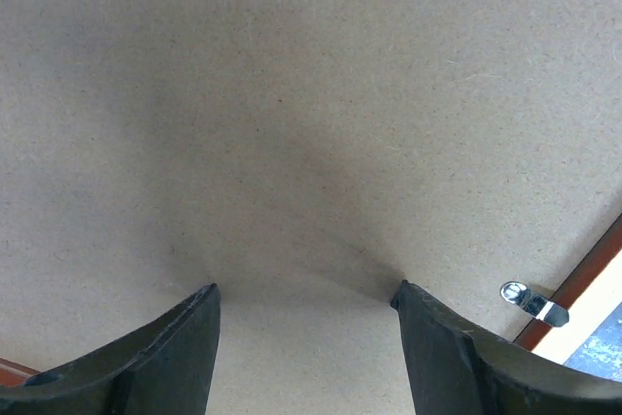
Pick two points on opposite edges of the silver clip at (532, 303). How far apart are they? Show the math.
Actual span ~ 2.5 cm
Opposite edges: (503, 286), (566, 322)
Apparent span = sqrt((566 - 503)**2 + (322 - 286)**2) = 73 px
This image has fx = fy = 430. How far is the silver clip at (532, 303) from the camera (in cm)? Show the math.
Depth = focal length * actual span / apparent span = 430 * 2.5 / 73 = 14.7 cm
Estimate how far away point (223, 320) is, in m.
0.159
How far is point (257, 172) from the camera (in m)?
0.133
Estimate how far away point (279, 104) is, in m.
0.124
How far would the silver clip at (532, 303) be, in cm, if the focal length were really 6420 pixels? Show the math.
Depth = focal length * actual span / apparent span = 6420 * 2.5 / 73 = 219.9 cm
